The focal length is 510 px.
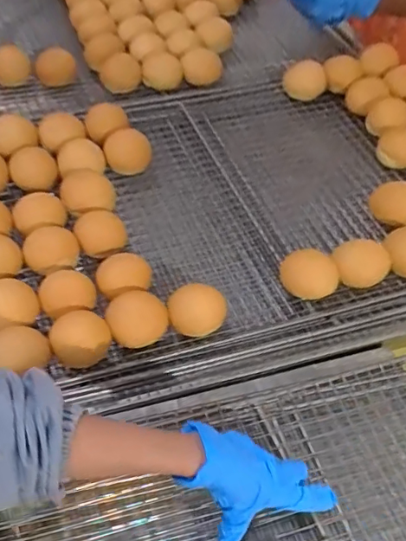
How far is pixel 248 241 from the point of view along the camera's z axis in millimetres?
844

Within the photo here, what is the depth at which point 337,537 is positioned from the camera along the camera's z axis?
1.727 ft

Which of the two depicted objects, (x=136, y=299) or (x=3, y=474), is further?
(x=136, y=299)

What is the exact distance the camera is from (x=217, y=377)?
684 millimetres

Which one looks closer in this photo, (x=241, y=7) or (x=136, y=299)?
(x=136, y=299)

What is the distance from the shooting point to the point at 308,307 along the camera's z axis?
2.448 ft

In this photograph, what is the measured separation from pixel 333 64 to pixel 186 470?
36.40 inches

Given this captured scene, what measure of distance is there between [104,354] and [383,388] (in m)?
0.366

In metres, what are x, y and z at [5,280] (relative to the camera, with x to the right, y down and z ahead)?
(-0.270, 0.015, 0.692)

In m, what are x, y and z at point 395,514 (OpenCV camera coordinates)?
(0.225, 0.283, 0.571)

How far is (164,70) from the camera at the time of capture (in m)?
1.127

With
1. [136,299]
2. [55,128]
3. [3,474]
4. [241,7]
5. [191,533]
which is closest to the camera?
[3,474]

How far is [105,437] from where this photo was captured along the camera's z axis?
394mm

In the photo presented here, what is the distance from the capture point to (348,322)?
29.79 inches

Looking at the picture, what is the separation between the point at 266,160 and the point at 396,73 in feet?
0.940

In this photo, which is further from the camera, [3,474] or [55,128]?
[55,128]

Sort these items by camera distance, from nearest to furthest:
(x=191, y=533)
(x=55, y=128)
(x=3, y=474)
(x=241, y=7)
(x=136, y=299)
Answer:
(x=3, y=474) → (x=191, y=533) → (x=136, y=299) → (x=55, y=128) → (x=241, y=7)

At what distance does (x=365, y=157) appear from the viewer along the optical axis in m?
1.019

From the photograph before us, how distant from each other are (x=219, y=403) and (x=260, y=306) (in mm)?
168

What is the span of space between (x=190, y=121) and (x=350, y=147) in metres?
0.288

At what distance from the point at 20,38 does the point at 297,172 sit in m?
0.849

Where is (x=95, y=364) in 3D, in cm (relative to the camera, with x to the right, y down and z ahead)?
(-13.7, 12.1, 63.5)

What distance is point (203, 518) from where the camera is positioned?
1.691 ft
